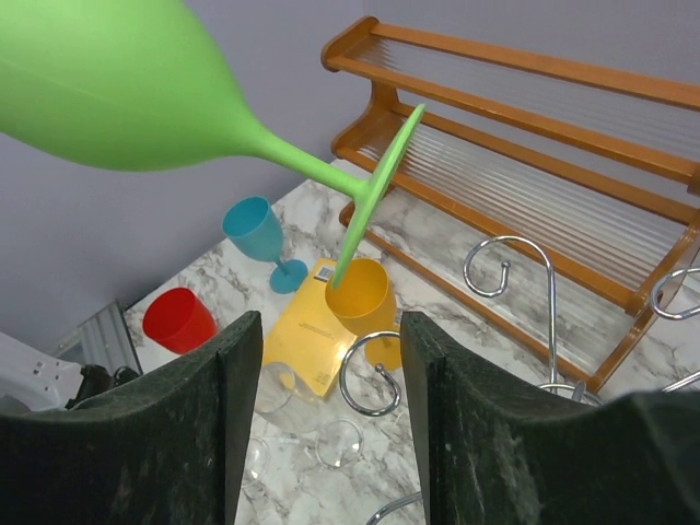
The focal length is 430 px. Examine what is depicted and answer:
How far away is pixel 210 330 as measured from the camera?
2.037ft

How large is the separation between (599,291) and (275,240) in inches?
17.79

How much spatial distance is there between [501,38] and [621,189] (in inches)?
11.19

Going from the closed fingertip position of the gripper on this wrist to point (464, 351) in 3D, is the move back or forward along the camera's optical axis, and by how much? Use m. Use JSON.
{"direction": "back", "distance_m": 0.045}

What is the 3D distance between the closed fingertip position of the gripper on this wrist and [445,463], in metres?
0.07

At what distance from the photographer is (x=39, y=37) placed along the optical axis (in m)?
0.13

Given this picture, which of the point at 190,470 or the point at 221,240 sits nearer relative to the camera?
the point at 190,470

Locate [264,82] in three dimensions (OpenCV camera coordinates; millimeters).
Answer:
(-168, -348, 819)

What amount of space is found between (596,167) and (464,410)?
1.862 ft

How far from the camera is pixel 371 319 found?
1.657 ft

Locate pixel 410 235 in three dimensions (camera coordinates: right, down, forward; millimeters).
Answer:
(103, -51, 758)

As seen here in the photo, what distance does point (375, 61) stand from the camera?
0.65 metres

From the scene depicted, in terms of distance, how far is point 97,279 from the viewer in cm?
84.6

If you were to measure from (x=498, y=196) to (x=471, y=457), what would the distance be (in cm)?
70.5

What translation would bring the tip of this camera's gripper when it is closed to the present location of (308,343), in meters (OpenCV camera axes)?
(-0.060, 0.105, 0.522)

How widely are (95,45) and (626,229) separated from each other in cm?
66.5

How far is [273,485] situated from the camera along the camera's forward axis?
1.878 feet

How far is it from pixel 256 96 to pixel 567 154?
1.851ft

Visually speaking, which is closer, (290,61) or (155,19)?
(155,19)

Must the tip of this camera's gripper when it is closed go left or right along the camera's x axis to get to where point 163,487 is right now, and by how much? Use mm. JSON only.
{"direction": "left", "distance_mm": 24}

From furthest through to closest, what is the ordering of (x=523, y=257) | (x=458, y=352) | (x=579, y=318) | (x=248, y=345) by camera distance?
(x=523, y=257), (x=579, y=318), (x=248, y=345), (x=458, y=352)

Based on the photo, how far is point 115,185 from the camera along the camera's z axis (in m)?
0.77

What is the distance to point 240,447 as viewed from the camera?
0.12 m

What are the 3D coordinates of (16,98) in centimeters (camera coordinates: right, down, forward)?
(-11.1, -5.5, 14.1)

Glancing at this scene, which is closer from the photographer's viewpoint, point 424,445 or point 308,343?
point 424,445

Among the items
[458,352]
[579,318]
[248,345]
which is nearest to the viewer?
[458,352]

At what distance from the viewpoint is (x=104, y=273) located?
2.779 feet
